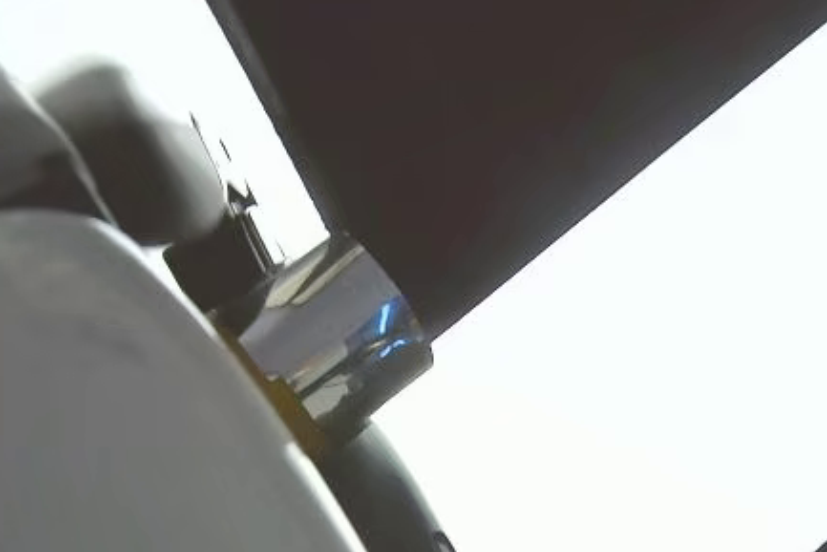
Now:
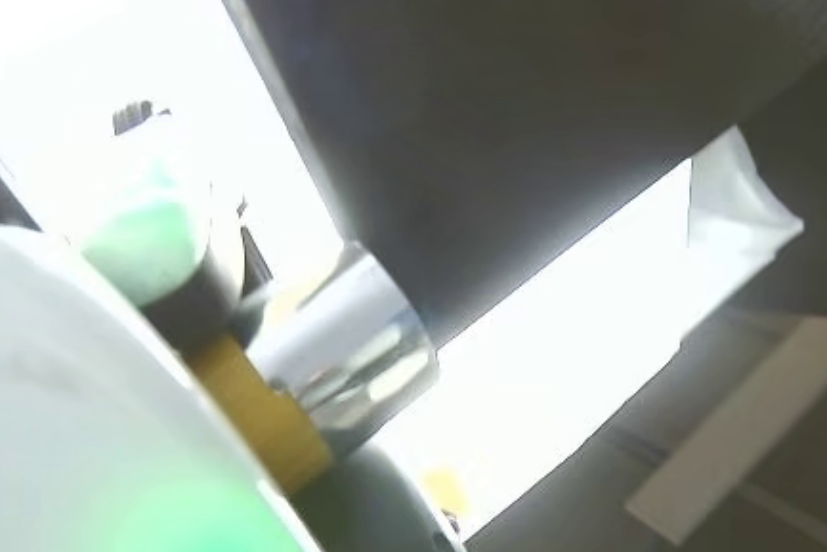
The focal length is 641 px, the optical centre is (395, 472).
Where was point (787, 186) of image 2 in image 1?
out of view
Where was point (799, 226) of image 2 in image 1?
out of view
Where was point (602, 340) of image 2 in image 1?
[809, 482]
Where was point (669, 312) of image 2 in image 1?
out of view
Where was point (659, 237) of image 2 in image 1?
out of view
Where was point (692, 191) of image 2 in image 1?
out of view
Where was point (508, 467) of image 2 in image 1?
out of view
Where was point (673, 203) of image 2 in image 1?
out of view
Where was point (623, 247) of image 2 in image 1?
out of view
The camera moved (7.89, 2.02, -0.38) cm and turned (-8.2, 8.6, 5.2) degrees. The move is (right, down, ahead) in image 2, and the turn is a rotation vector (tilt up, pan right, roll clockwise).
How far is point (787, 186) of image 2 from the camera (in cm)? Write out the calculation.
Same point in image 1: out of view, so can't triangulate
Depth ≈ 56.7 cm
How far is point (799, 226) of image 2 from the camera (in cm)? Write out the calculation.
Same point in image 1: out of view, so can't triangulate
Depth ≈ 59.0 cm
